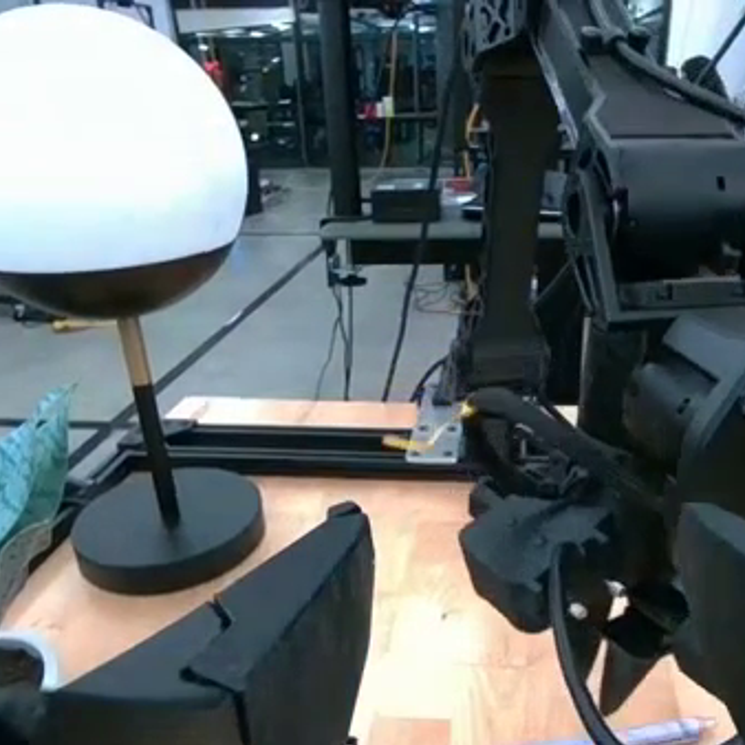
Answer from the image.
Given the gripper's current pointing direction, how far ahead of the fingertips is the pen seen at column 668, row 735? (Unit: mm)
About 229 mm, forward only.

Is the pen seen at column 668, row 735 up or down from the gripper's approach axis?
Go down.

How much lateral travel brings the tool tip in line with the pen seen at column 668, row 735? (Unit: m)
It's 0.113 m to the right.

